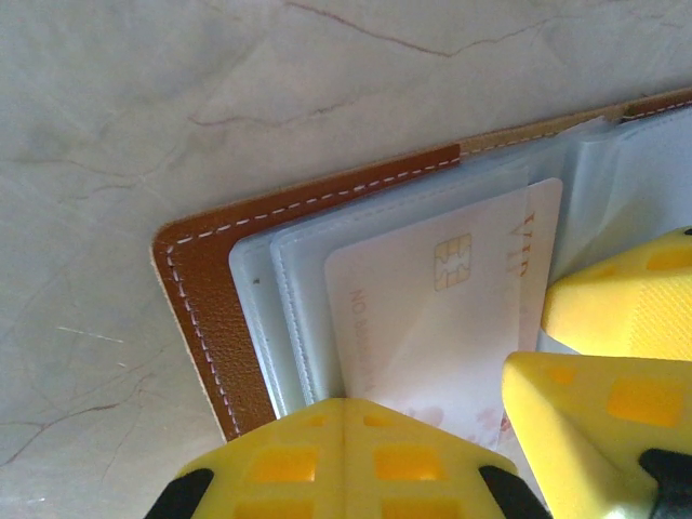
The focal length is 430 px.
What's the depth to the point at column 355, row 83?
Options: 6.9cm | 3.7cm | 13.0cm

6.9cm

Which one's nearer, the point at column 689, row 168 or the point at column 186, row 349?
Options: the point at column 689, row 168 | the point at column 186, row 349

the point at column 186, row 349

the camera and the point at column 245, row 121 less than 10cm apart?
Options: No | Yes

Yes

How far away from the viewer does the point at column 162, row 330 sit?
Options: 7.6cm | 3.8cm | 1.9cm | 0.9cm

7.6cm

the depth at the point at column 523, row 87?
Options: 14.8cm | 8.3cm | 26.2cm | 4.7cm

8.3cm

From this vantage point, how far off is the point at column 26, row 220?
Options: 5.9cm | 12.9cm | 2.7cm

5.9cm

